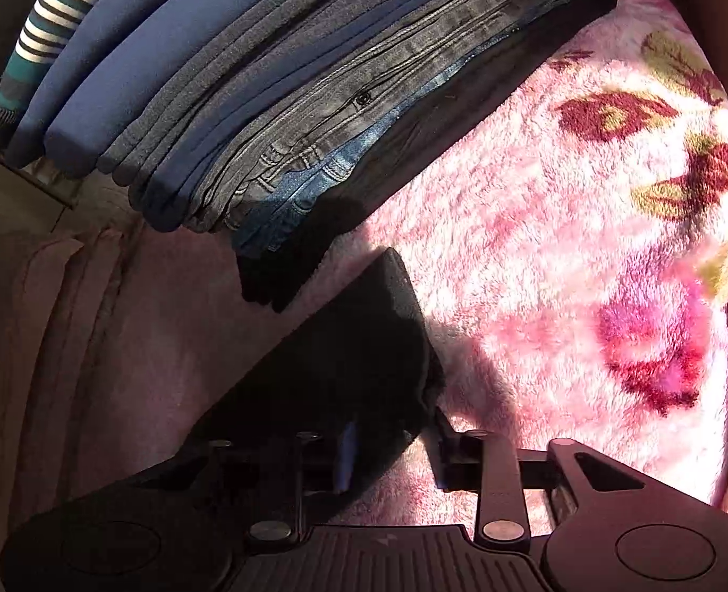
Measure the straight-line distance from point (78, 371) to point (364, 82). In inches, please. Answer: approx 25.2 in
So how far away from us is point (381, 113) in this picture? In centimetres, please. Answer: 20.5 cm or so.
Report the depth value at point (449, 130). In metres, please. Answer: Approximately 0.209 m.
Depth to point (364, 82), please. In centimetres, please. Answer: Estimated at 19.0 cm.
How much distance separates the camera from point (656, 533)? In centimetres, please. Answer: Somewhere near 4.4 cm.
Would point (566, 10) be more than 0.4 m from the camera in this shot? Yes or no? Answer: No.
